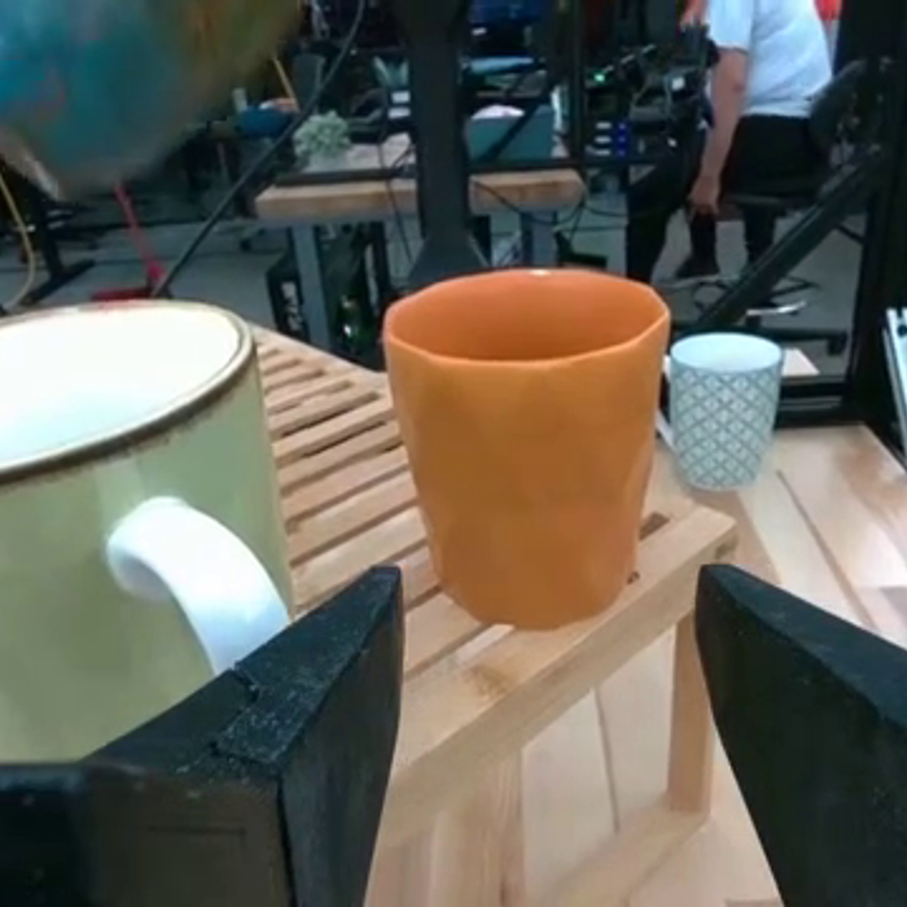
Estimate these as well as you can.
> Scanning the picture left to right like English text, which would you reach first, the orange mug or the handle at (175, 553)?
the handle
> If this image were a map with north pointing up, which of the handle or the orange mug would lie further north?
the orange mug
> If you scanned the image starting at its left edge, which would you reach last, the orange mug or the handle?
the orange mug
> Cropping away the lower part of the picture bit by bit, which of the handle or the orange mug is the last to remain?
the orange mug
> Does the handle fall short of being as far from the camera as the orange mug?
yes
